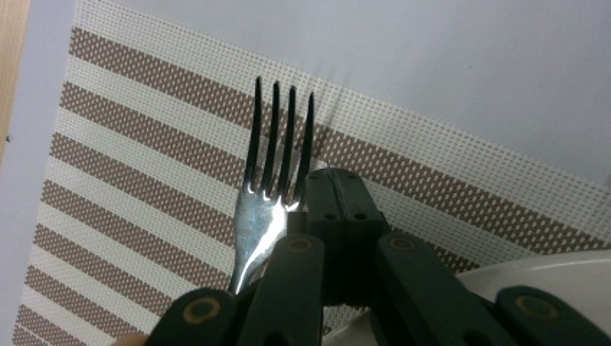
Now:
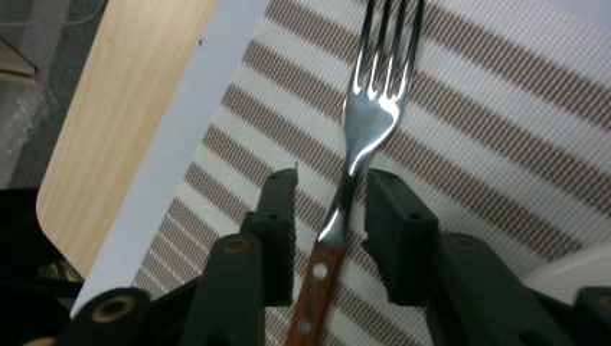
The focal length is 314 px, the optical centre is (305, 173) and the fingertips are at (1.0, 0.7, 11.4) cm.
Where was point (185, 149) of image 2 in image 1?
[20, 252]
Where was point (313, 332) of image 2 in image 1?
out of view
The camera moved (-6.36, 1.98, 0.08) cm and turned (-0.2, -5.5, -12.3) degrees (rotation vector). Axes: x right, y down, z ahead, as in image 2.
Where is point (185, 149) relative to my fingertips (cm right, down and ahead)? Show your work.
In image 1: (20, 252)
Lens distortion: small
Corrected for the turn = (20, 252) rotated by (0.2, 5.5, 12.3) degrees = (62, 190)
Shift in x = 62 - 185 = -123 px
Pixels from centre = 62 - 305 = -243 px
Depth = (focal length * move right - pixels from centre * move ahead) / shift = (314 * (-6.36) - (-243) * 0.08) / (-123) = (-1997.04 - (-19.44)) / (-123) = -1977.6 / (-123) = 16.1 cm
Right of the camera = (x - centre x) * depth / focal length = (185 - 305) * 16.1 / 314 = -6.2 cm
Down from the camera = (y - centre y) * depth / focal length = (149 - 173) * 16.1 / 314 = -1.2 cm
Offset = (right, down, depth) - fingertips = (-6.2, -1.2, 16.1) - (1.0, 0.7, 11.4) = (-7.2, -1.9, 4.7) cm
Would closing now pinch that exact spot? no
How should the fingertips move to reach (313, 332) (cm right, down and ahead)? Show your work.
In image 1: out of view, so can't triangulate
Depth by eye ~ 13.5 cm
Right of the camera = (x - centre x) * depth / focal length = (313 - 305) * 13.5 / 314 = 0.3 cm
Down from the camera = (y - centre y) * depth / focal length = (332 - 173) * 13.5 / 314 = 6.8 cm
Offset = (right, down, depth) - fingertips = (0.3, 6.8, 13.5) - (1.0, 0.7, 11.4) = (-0.7, 6.1, 2.1) cm
Would closing now pinch that exact spot? no
